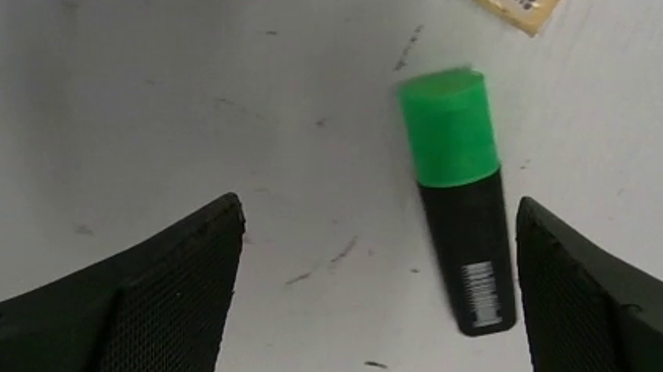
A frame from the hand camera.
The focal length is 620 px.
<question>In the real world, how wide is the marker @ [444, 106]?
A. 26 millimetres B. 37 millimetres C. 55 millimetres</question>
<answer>A.</answer>
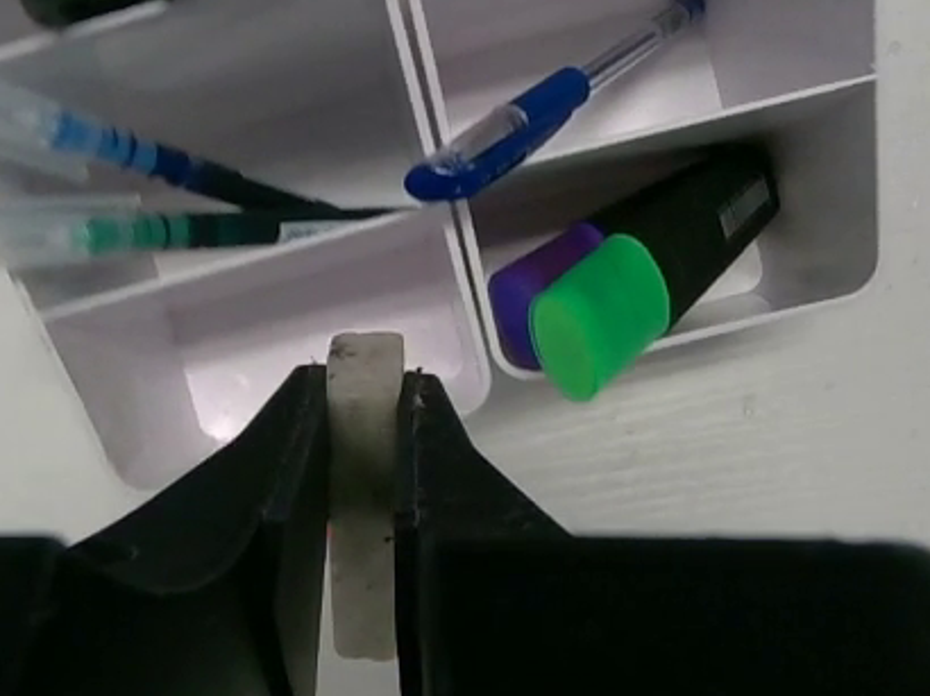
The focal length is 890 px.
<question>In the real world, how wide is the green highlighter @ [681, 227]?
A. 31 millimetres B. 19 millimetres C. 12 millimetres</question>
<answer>A.</answer>
